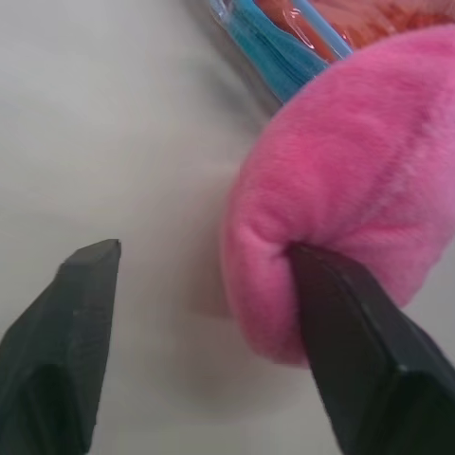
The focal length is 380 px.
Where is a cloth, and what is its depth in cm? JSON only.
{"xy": [361, 170], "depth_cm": 8.5}
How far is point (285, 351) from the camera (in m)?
0.092
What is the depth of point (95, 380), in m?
0.073
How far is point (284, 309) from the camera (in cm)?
9.2
